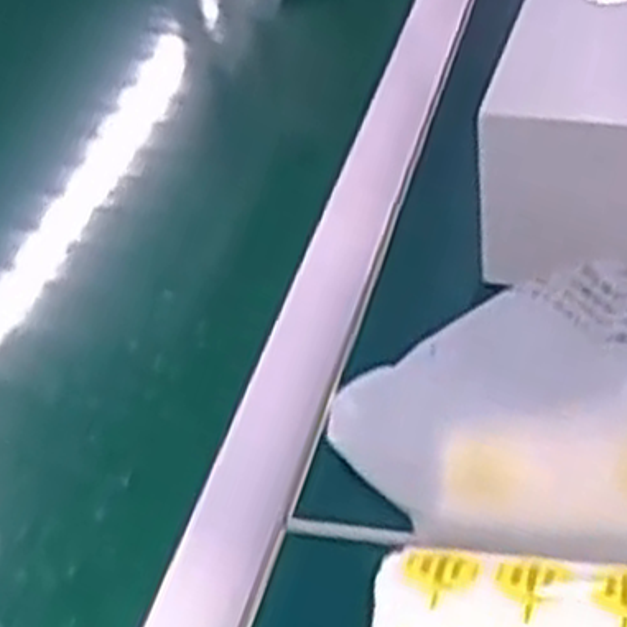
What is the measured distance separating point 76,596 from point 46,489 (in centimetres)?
6.2

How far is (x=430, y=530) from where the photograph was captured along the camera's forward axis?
52.9cm

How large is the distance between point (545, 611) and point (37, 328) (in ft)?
1.135

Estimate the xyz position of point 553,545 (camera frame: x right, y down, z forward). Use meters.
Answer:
(0.095, 0.092, 0.513)

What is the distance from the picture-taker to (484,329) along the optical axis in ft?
1.888

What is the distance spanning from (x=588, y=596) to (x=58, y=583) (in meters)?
0.230

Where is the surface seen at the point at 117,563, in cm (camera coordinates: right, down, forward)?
(-8.2, 10.5, 55.4)

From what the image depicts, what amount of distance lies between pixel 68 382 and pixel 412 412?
19.0cm

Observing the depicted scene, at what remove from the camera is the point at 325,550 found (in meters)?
0.545

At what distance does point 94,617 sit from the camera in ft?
1.749

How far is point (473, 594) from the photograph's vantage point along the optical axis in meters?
0.445

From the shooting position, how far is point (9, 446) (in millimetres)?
610

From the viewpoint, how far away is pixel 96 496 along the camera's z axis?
58.3cm

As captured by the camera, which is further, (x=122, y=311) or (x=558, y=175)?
(x=122, y=311)

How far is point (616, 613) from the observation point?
17.00 inches

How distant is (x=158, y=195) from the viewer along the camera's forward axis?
2.512 ft

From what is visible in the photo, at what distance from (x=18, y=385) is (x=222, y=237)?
0.150 m

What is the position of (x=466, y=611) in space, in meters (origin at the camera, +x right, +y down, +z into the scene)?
(0.052, 0.101, 0.441)
